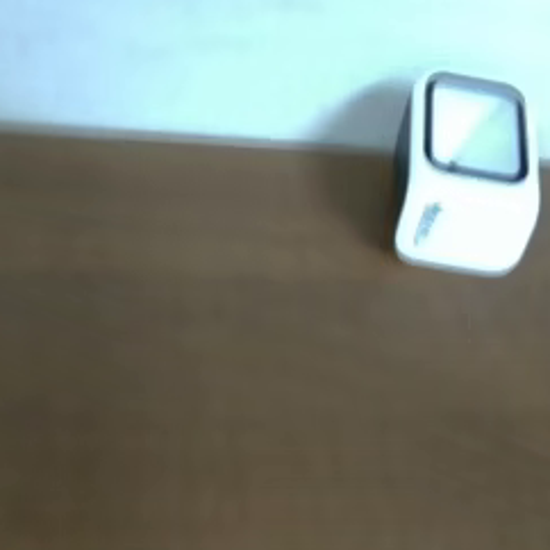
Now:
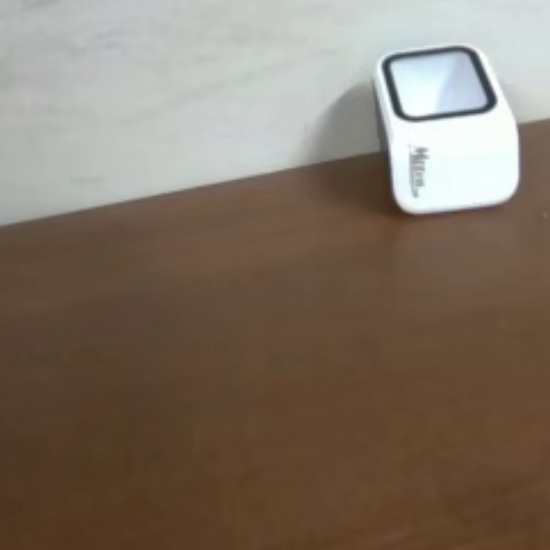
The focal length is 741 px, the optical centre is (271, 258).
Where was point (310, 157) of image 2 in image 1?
[317, 138]
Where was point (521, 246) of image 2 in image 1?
[501, 337]
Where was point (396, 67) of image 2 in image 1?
[439, 92]
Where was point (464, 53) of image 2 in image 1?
[512, 99]
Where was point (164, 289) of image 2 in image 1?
[137, 280]
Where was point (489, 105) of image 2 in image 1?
[520, 175]
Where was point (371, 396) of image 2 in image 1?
[324, 495]
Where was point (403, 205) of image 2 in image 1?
[400, 251]
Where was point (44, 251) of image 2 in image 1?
[13, 179]
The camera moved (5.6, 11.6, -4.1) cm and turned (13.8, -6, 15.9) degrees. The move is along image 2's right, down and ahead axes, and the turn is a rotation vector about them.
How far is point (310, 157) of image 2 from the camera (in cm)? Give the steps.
Same point in image 1: (317, 138)
Lens distortion: small
With the camera's turn undone = (317, 138) rotated by (-13.8, 6, -15.9) degrees = (384, 296)
Disparity in y = 296 − 157 = 139 px
Pixels from centre = 296 − 258 = 38 px
Depth = (focal length × move down − pixels from centre × move ahead) ÷ disparity = (741 × 11.6 − 38 × (-4.1)) ÷ 139 = (8595.6 − (-155.8)) ÷ 139 = 8751.4 ÷ 139 = 63.0 cm
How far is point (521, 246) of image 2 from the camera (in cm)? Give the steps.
Same point in image 1: (501, 337)
Lens distortion: small
With the camera's turn undone = (501, 337) rotated by (-13.8, 6, -15.9) degrees = (642, 446)
Disparity in y = 446 − 246 = 200 px
Pixels from centre = 446 − 258 = 188 px
Depth = (focal length × move down − pixels from centre × move ahead) ÷ disparity = (741 × 11.6 − 188 × (-4.1)) ÷ 200 = (8595.6 − (-770.8)) ÷ 200 = 9366.4 ÷ 200 = 46.8 cm
